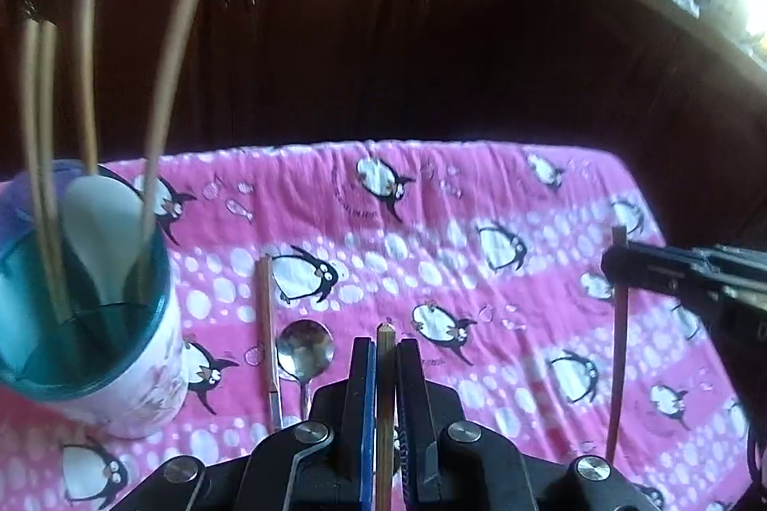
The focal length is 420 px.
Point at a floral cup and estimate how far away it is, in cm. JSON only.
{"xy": [76, 326], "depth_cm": 19.6}
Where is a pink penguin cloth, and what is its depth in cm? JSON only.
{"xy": [490, 190], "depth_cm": 40.2}
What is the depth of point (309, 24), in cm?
78.5
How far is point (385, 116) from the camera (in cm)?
107.6
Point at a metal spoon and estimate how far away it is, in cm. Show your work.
Location: (305, 347)
Opposite edges: (275, 347), (322, 374)
Size in the image = √((322 − 275)² + (374 − 347)²) = 54 px
Real size ≈ 3.9 cm
Distance from the camera = focal length × real size ÷ size in the image = 420 × 3.9 ÷ 54 = 30.3 cm
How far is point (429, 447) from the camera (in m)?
0.07
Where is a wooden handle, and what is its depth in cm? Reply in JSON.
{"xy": [267, 339], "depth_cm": 29.0}
